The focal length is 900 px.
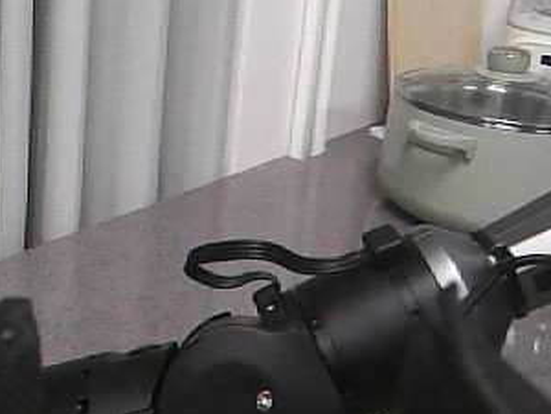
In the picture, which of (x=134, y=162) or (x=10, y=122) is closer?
(x=10, y=122)

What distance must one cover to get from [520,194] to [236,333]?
0.684 m

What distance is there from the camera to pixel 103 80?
91.3 cm

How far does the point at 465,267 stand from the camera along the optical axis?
33.3cm

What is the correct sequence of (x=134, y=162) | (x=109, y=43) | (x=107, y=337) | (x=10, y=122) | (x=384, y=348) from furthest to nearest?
(x=134, y=162) → (x=109, y=43) → (x=10, y=122) → (x=107, y=337) → (x=384, y=348)

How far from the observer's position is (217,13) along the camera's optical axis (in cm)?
101.4

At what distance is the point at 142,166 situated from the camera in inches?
38.39

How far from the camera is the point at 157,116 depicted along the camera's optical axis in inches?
37.95

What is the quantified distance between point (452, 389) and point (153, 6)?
847 mm

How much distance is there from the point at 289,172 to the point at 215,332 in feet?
2.700

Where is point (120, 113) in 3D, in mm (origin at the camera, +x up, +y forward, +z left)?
(98, 937, 163)

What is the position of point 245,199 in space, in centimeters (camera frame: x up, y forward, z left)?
(0.9, 104.1, 3.5)

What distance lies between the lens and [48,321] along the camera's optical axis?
73.4 cm

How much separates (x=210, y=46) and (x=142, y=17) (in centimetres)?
13.6

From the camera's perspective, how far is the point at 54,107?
85.2 centimetres

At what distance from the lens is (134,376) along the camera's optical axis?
333 mm

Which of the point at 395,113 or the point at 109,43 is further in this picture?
the point at 395,113

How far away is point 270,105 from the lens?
1145 mm

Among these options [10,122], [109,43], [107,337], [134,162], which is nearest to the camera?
[107,337]

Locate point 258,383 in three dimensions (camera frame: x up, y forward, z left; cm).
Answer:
(-5.9, 31.4, 0.6)

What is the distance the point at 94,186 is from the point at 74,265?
0.151 m

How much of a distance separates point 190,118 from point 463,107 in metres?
0.309

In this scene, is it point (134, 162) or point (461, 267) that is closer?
point (461, 267)
